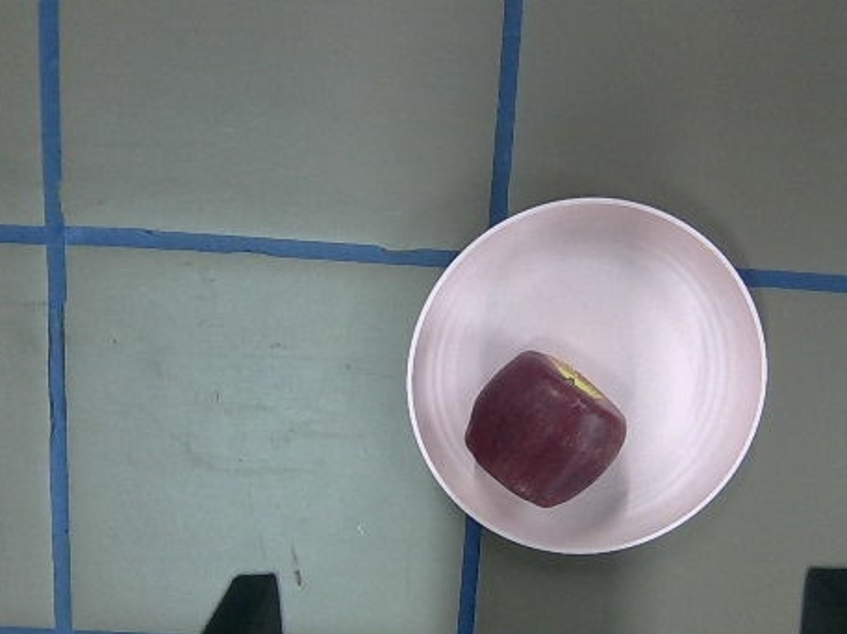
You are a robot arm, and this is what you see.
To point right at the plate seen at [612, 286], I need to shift 5.7 cm to the right and 2.5 cm up.
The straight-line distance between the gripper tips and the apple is 26.2 cm.
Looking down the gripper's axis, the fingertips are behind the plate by 33.8 cm.
